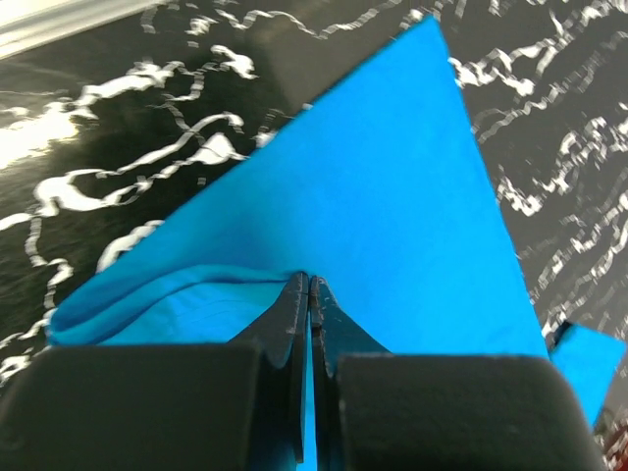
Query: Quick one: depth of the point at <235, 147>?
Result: 8.4 inches
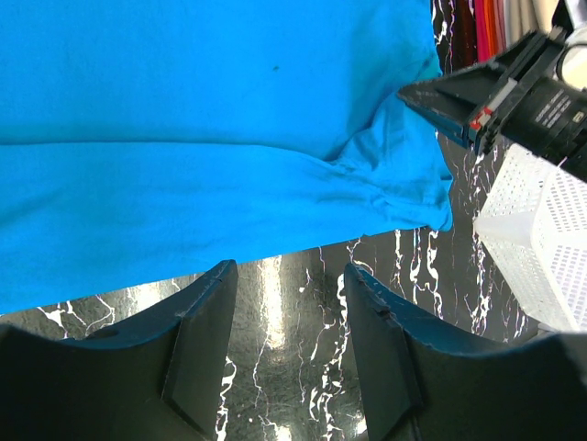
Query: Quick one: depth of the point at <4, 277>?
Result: 8.7 inches
